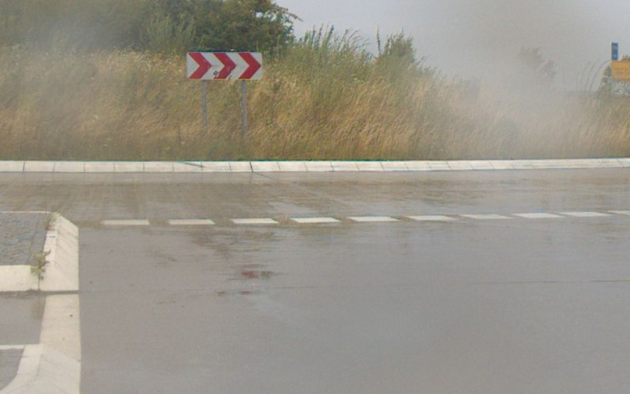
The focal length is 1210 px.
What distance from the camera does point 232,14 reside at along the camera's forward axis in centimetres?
3959

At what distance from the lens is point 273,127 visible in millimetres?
23880

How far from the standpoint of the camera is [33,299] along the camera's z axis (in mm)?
9286

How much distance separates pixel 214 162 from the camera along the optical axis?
2136 centimetres

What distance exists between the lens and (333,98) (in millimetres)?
26341

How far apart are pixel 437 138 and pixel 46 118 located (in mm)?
8011

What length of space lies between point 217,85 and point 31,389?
18.6m

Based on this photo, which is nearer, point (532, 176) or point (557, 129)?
point (532, 176)

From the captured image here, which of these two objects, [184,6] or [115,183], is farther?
[184,6]

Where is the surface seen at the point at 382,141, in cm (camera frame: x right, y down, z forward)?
(134, -105, 2389)

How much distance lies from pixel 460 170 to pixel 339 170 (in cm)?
260

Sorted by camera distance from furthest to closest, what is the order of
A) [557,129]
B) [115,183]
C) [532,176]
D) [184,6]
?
[184,6]
[557,129]
[532,176]
[115,183]

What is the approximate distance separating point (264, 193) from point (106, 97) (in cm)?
418

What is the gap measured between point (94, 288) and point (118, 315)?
1221 mm

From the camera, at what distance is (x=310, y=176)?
21.6 m

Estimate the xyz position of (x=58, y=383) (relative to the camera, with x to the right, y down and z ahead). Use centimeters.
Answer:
(-125, 87, 603)

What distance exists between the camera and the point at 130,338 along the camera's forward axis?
7.82 metres

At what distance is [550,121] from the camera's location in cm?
2861

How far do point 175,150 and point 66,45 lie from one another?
10.5 m

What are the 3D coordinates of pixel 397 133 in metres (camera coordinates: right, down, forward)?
(1.65, -1.21, 24.12)

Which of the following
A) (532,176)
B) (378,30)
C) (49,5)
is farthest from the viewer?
(378,30)

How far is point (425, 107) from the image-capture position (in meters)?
27.7
